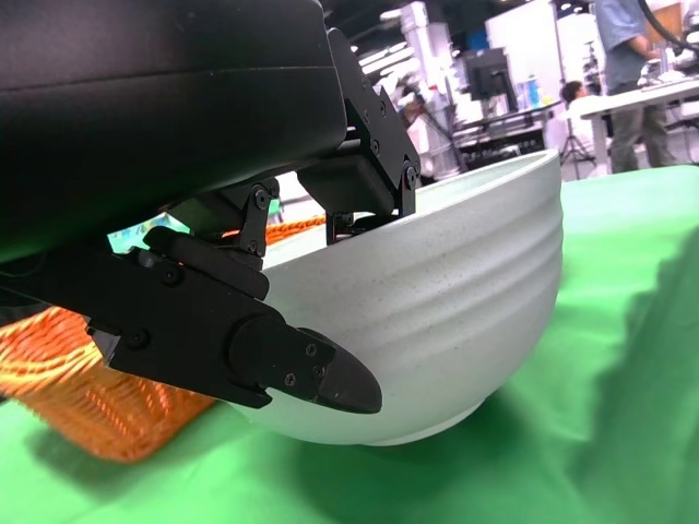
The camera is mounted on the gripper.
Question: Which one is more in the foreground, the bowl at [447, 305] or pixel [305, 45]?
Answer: pixel [305, 45]

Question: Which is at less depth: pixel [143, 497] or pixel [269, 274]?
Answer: pixel [269, 274]

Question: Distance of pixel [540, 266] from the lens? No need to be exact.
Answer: 18 cm

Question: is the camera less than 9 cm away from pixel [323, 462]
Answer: no

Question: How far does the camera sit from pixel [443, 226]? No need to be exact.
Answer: 15 cm

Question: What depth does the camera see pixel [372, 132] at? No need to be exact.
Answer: 14 cm

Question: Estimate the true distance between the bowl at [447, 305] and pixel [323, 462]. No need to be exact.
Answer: 12 cm

